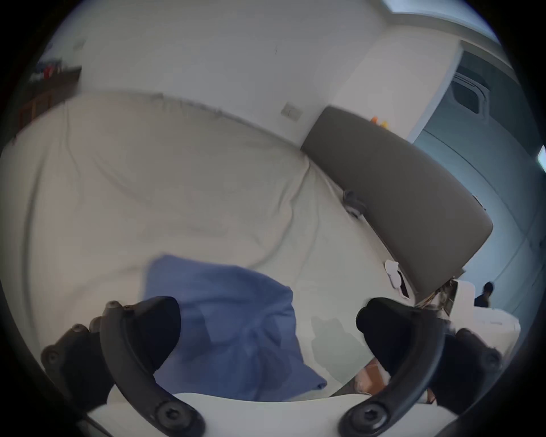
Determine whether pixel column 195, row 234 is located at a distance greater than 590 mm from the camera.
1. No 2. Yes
1.
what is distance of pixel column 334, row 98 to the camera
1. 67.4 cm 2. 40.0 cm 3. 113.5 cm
3.
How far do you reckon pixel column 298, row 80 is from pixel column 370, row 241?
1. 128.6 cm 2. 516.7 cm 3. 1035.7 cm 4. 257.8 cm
1.
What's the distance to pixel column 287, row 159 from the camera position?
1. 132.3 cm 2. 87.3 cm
2.
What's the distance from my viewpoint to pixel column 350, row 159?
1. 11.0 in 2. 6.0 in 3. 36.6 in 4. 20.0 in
3.
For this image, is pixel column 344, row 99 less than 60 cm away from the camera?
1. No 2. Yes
1.
